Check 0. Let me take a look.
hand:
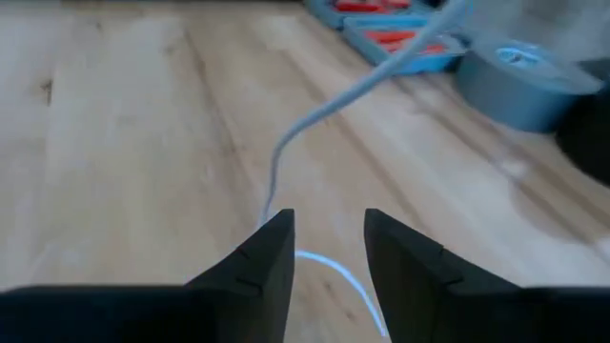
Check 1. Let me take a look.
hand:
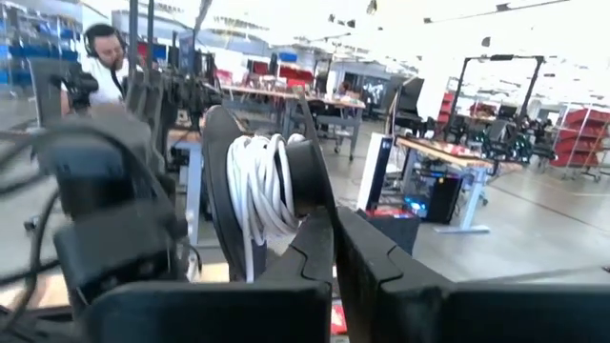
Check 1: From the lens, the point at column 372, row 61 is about 5063 millimeters away.
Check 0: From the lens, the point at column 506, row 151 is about 306 millimeters away.
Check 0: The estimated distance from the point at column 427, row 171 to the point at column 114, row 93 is 292 millimeters.
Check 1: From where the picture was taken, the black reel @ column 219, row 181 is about 107 millimeters away.
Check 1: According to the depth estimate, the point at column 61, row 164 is 183 millimeters from the camera.
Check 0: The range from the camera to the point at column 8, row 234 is 174 millimeters.
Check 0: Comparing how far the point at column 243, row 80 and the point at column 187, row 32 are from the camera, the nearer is the point at column 243, row 80.
